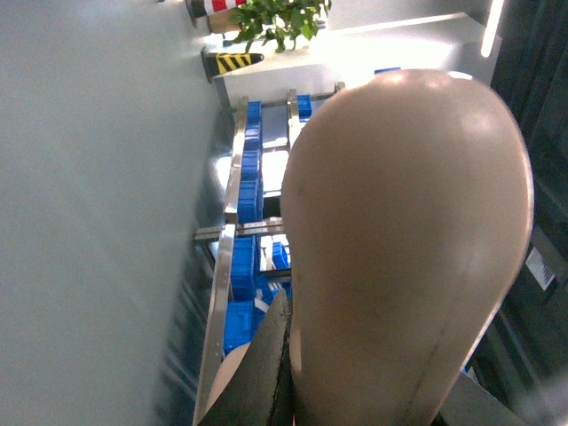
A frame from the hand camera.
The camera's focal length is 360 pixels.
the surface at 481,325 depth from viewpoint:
6.5cm
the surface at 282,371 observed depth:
7.4cm
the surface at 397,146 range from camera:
5.5cm
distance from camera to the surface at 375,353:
6.4cm
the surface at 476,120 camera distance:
5.6cm
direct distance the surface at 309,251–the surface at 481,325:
3.4cm
